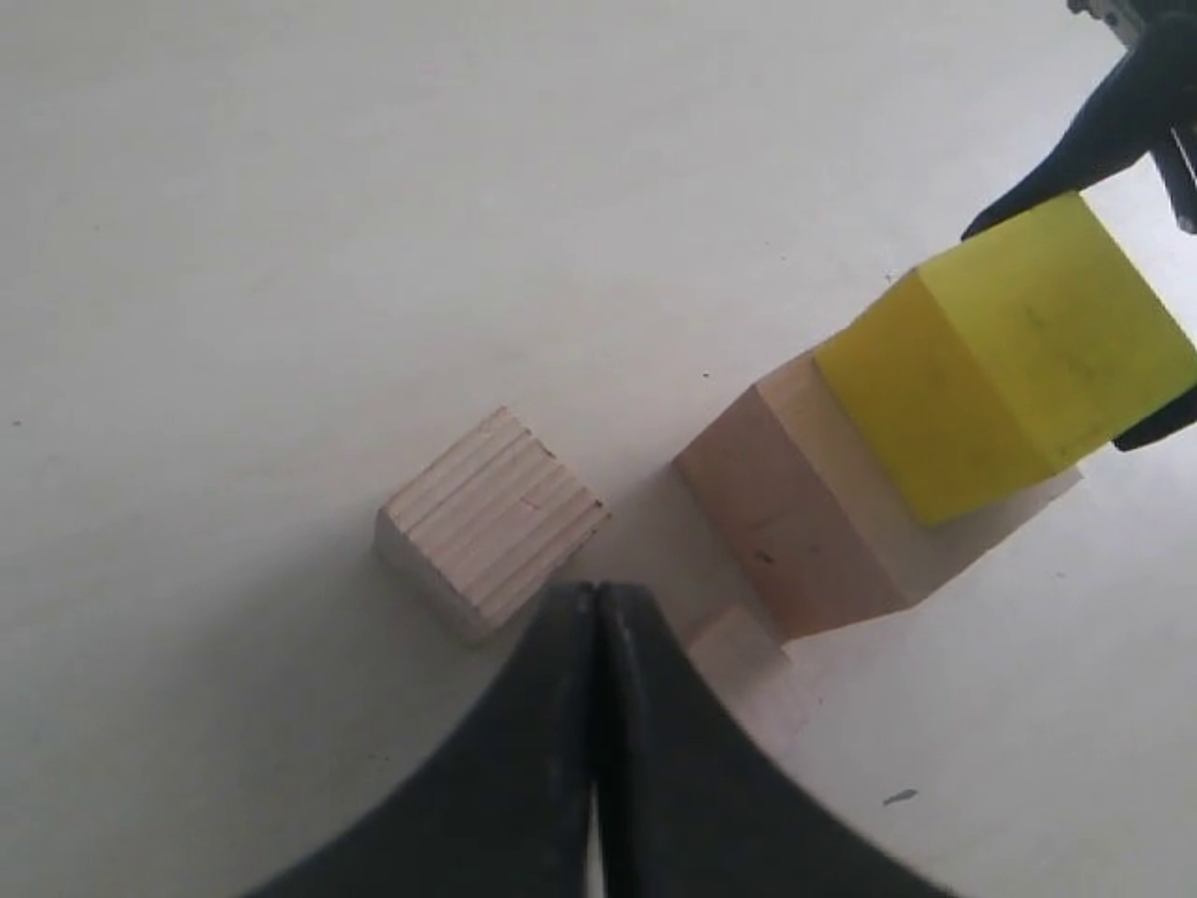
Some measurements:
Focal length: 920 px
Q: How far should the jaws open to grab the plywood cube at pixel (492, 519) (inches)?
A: 2.2 inches.
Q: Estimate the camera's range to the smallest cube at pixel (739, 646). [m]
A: 0.286 metres.
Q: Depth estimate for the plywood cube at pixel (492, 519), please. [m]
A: 0.268 metres.
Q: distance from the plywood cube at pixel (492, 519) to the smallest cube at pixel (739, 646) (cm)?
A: 8.7 centimetres.
